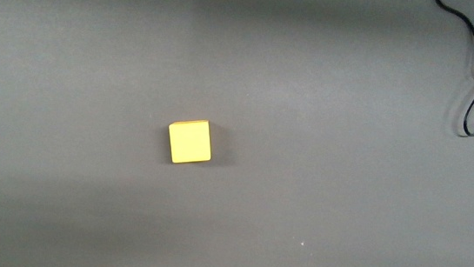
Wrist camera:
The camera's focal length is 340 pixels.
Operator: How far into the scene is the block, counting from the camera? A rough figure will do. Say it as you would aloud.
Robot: seventeen inches
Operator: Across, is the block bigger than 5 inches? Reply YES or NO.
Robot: NO
